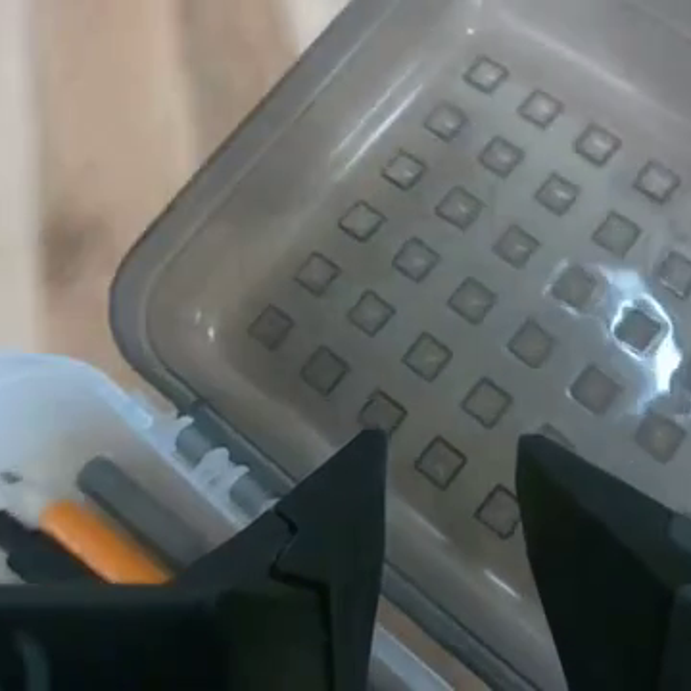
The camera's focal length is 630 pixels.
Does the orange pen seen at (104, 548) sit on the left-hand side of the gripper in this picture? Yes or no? yes
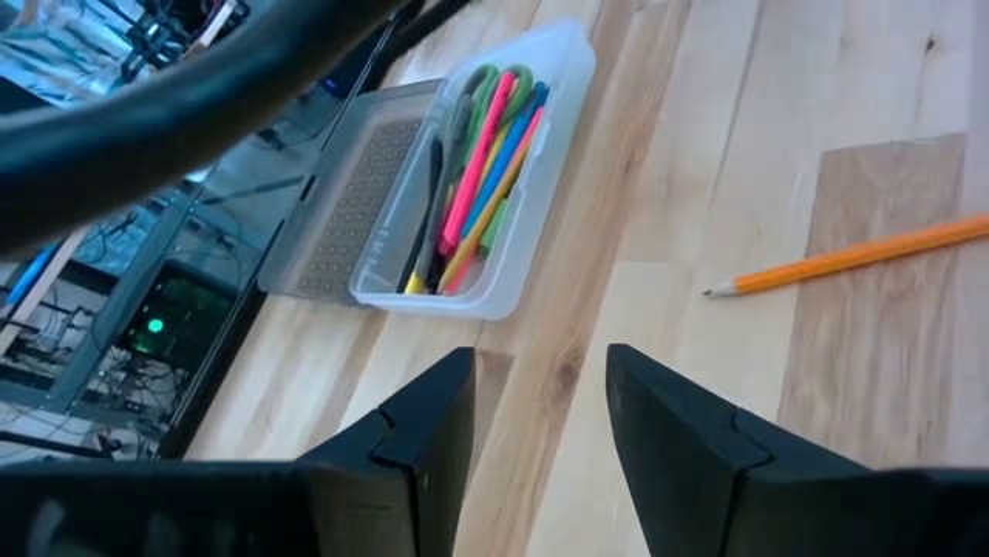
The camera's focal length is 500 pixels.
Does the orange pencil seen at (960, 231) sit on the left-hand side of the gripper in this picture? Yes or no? no
